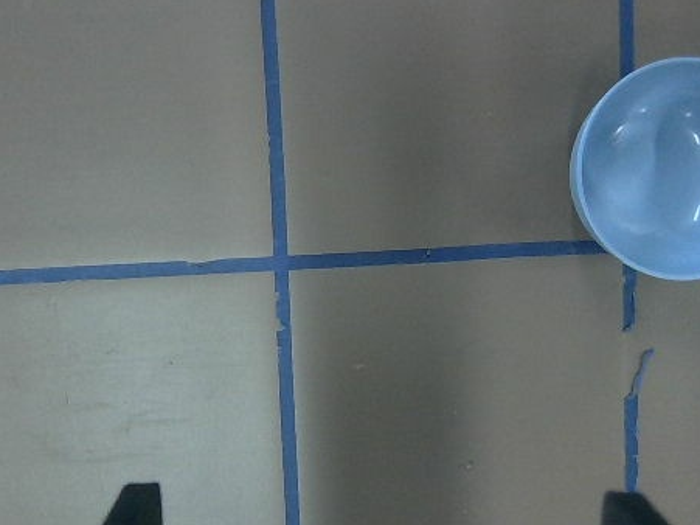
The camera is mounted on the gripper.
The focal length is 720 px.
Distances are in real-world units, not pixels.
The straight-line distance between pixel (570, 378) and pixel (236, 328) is 235 mm.
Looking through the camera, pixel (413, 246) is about 498 mm away.
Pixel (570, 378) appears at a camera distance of 513 mm.
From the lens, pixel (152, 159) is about 479 mm away.
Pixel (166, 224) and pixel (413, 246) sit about 169 mm from each other.
